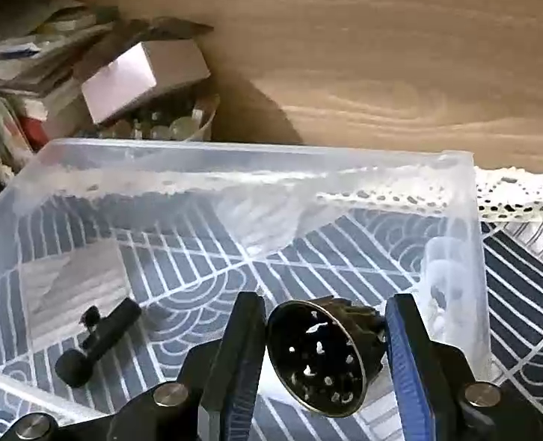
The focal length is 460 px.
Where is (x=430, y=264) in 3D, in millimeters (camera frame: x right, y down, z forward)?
(88, 25, 245)

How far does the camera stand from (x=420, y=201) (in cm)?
28.4

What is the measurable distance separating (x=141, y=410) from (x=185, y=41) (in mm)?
314

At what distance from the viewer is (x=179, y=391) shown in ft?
0.26

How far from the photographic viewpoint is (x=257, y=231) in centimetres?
29.7

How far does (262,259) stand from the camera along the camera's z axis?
0.917 ft

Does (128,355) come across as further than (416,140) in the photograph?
No

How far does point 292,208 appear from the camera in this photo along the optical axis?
0.30 meters

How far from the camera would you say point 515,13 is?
23.8cm

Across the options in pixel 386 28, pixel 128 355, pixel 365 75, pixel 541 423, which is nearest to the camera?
pixel 541 423

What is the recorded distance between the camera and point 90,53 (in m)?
0.30

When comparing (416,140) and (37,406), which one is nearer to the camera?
(37,406)

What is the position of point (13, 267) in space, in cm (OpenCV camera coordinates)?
(-16.6, 3.2, 26.1)

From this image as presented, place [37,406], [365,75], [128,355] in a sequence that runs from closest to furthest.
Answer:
[37,406] → [128,355] → [365,75]

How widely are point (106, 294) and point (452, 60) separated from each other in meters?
0.27

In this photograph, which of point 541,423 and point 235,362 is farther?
point 235,362

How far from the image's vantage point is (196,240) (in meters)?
0.30

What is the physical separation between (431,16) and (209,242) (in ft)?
0.68

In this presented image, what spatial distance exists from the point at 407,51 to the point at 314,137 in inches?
4.20

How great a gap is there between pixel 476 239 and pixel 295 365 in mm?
93

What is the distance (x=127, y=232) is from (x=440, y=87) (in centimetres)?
24.1

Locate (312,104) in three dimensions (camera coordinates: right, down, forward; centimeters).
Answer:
(3.1, -8.9, 34.6)

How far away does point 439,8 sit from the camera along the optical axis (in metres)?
0.26
